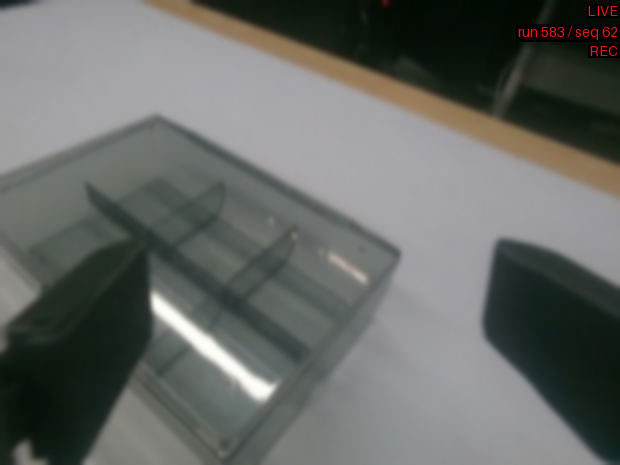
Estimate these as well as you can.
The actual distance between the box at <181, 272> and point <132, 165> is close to 8.4 centimeters.
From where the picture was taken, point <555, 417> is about 21.1 centimeters away.
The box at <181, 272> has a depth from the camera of 23.8 centimeters.
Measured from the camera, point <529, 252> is 8.9 centimeters away.
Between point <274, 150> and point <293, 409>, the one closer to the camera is point <293, 409>.
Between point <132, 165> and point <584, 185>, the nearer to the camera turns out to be point <132, 165>.
